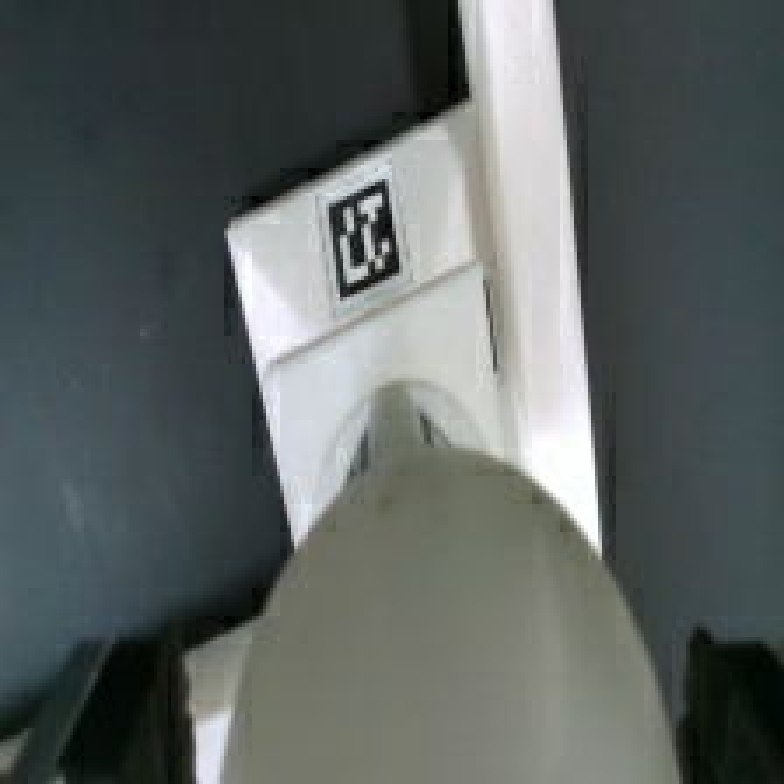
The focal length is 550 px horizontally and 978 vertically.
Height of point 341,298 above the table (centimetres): 2.3
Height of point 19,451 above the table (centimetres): 0.0
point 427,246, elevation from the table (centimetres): 2.1
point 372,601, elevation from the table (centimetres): 13.9
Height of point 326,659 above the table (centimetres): 14.1
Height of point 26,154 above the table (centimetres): 0.0
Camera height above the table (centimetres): 19.6
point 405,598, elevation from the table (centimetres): 13.9
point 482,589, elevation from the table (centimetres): 14.0
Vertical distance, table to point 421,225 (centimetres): 1.9
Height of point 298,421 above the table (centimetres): 6.3
